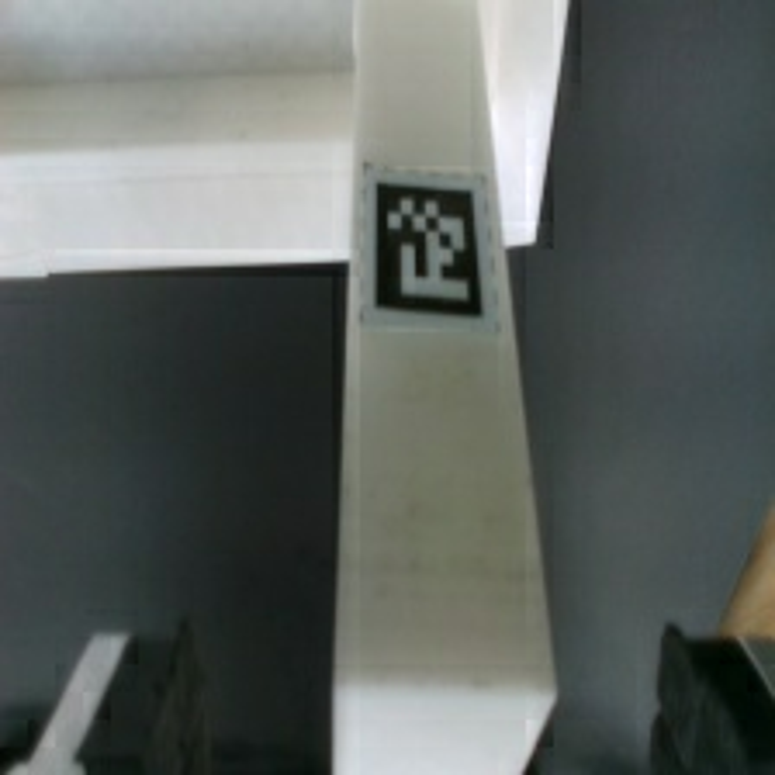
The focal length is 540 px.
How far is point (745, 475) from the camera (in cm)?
29.9
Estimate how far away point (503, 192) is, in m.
0.19
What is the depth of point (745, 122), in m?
0.21
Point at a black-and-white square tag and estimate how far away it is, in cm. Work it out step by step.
Position in the image: (427, 247)
Endpoints: (365, 249), (489, 249)
Span in pixels = 489 - 365 = 124 px
Real span: about 2.5 cm
Distance from the camera = focal length * real span / span in pixels = 540 * 2.5 / 124 = 10.9 cm
